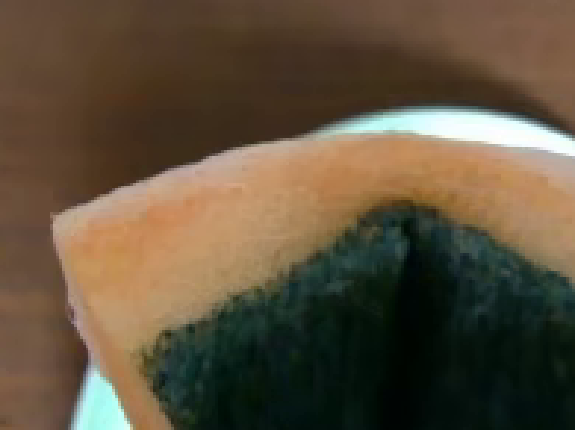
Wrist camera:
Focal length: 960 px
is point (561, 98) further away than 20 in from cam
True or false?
False
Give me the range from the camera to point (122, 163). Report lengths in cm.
27.3
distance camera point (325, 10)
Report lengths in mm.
295
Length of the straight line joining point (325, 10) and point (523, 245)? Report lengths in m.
0.219
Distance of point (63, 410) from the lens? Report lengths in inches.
10.1
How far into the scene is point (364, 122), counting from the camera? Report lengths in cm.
28.4
